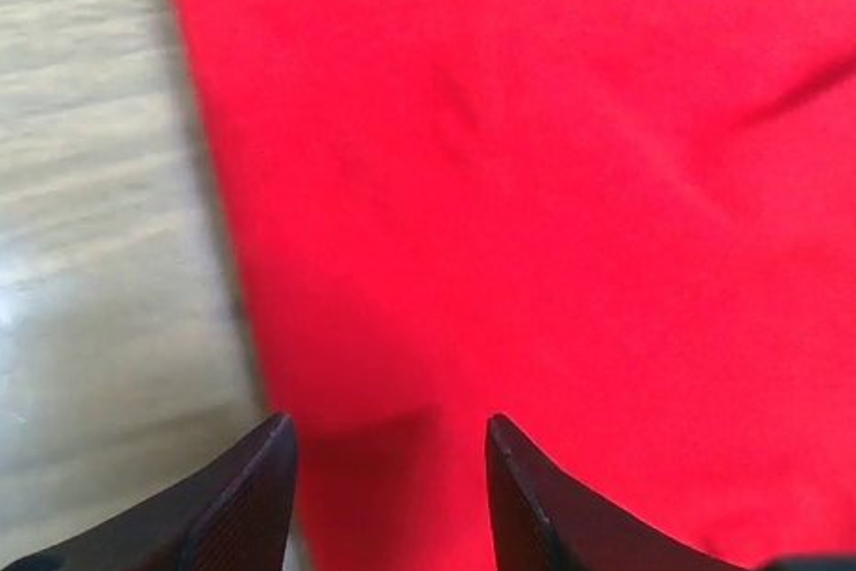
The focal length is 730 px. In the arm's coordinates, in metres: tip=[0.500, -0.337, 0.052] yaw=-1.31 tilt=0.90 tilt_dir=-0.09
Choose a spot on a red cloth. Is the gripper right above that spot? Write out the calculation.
Red cloth: at (590, 163)
Spot straight below the gripper: (353, 416)
Error right in the image ≈ 0.062 m
Error up in the image ≈ 0.062 m
Image right, in the arm's axes = (cos(yaw), sin(yaw)) = (cos(-1.31), sin(-1.31)) = (0.258, -0.966)
Image up, in the arm's axes = (-sin(yaw), cos(yaw)) = (0.966, 0.258)
Move = error right * image right + error up * image up = 0.062 * (0.258, -0.966) + 0.062 * (0.966, 0.258) = (0.076, -0.044) m
Target = tip + move = (0.500, -0.337) + (0.076, -0.044) = (0.576, -0.381) m
Distance to move = sqrt(0.076^2 + (-0.044)^2) = 0.088 m
Lined up (within 0.02 m)? 0.088 >= 0.02, so no
